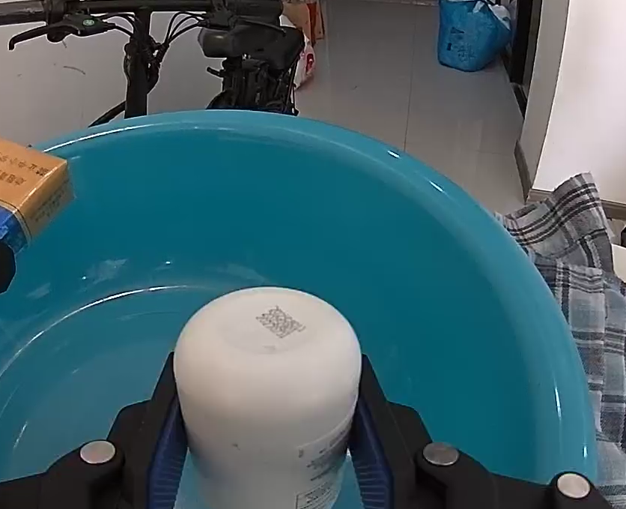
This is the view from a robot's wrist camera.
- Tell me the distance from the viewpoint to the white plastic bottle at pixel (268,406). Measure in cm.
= 8.1
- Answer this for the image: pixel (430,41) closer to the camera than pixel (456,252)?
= No
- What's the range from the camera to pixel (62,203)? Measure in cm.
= 16.5
